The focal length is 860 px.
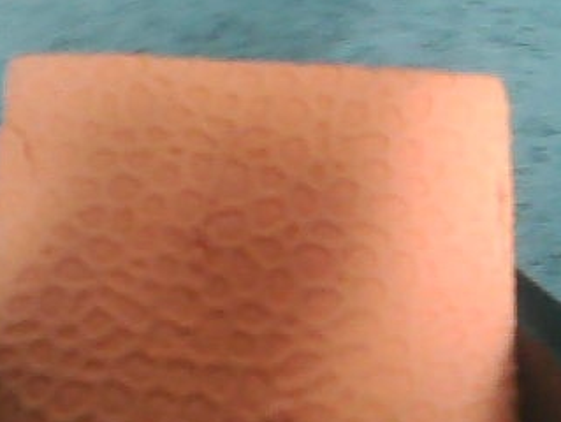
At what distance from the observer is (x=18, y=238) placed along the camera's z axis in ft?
0.307

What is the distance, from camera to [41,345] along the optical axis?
0.092 m

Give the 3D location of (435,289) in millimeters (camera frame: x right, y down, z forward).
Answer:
(17, 8, 96)

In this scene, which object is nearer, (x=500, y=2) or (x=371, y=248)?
(x=371, y=248)

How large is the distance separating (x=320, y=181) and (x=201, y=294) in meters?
0.018

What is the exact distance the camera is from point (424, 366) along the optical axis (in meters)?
0.094

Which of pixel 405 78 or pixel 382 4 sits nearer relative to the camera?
pixel 405 78

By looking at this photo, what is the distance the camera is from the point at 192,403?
0.091 metres

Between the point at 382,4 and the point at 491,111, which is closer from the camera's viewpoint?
the point at 491,111

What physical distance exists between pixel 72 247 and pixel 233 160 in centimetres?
2.0

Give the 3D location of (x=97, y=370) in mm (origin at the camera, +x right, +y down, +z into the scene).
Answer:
(-19, 16, 92)

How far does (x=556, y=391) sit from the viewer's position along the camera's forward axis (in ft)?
0.290

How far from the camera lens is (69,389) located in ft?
0.299

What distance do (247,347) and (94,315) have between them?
1.7 cm

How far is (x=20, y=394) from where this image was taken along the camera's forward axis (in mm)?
90

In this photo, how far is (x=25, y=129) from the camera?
96 mm

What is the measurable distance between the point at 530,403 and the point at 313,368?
0.023m

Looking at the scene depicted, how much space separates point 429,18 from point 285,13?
0.119 ft

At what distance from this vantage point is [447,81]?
10.0 centimetres

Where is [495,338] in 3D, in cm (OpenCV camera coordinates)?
(2.3, 1.3, 9.6)

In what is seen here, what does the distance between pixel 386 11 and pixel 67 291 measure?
0.145 m
